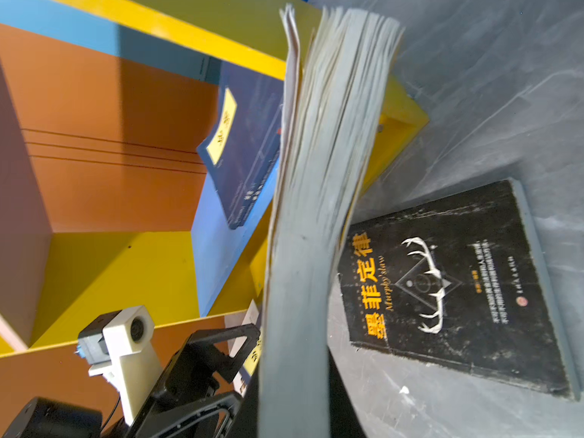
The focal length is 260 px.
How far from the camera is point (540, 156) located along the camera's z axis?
0.635 feet

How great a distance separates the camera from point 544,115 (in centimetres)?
19.1

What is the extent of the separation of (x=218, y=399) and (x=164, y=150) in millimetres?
625

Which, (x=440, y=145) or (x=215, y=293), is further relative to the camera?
(x=215, y=293)

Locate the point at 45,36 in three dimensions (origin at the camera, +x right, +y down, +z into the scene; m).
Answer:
(-0.411, -0.285, 0.421)

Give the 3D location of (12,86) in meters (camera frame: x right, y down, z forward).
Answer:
(-0.512, -0.228, 0.466)

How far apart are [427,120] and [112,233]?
0.61 meters

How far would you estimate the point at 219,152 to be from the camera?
0.33m

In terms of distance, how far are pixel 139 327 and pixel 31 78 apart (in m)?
0.52

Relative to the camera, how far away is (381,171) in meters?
0.32

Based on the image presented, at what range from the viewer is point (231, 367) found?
28.9 centimetres

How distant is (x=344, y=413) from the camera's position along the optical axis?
6.6 cm

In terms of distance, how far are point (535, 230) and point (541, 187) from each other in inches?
1.24

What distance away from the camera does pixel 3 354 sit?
1.281ft

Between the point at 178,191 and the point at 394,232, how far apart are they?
2.340 ft

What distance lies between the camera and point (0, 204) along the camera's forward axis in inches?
11.73

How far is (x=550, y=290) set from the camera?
0.18 metres

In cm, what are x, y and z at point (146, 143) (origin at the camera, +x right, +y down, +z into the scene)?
(-36.4, -17.8, 63.9)

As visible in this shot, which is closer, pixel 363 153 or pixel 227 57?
pixel 363 153

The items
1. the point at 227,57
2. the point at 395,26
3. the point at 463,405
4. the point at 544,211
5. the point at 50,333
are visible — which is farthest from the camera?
the point at 50,333

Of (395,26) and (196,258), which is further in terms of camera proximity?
(196,258)

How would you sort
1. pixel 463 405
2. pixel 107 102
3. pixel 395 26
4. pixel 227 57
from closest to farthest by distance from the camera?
pixel 395 26 → pixel 227 57 → pixel 463 405 → pixel 107 102
